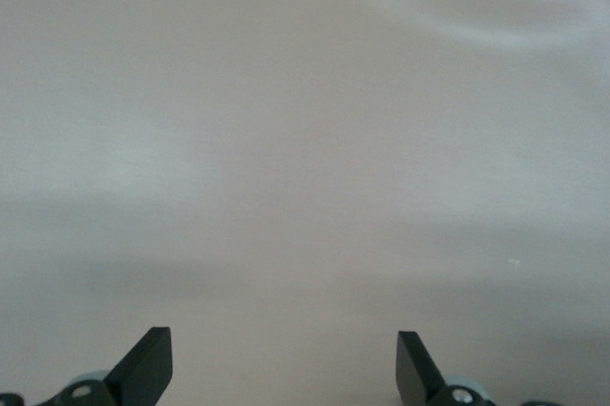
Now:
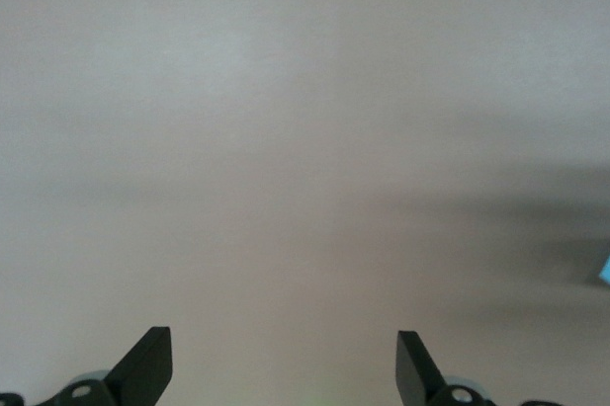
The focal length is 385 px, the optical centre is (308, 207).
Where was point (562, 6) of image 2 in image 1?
[321, 138]
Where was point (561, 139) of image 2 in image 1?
[338, 274]
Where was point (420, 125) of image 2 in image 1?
[184, 253]
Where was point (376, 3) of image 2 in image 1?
[133, 123]
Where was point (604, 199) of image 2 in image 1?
[394, 344]
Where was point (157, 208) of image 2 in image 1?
out of view
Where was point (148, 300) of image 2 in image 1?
out of view
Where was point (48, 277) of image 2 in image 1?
out of view
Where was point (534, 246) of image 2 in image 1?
[324, 401]
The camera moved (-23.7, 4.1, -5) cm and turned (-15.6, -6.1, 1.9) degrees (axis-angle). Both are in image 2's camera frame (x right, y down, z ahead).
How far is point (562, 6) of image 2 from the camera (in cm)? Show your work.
In image 1: (321, 138)
Lens distortion: small
Without the rotation = (321, 138) rotated by (15.6, 6.1, -1.9) degrees = (361, 19)
Disparity in x = 361 - 562 = -201 px
Pixels from centre = 361 - 308 = 53 px
Depth = (focal length * move right - pixels from centre * move ahead) / disparity = (385 * (-23.7) - 53 * (-5)) / (-201) = (-9124.5 - (-265)) / (-201) = -8859.5 / (-201) = 44.1 cm
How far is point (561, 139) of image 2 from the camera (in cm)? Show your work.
In image 1: (338, 274)
Lens distortion: small
Without the rotation = (338, 274) rotated by (15.6, 6.1, -1.9) degrees = (380, 167)
Disparity in x = 380 - 561 = -181 px
Pixels from centre = 380 - 308 = 72 px
Depth = (focal length * move right - pixels from centre * move ahead) / disparity = (385 * (-23.7) - 72 * (-5)) / (-181) = (-9124.5 - (-360)) / (-181) = -8764.5 / (-181) = 48.4 cm
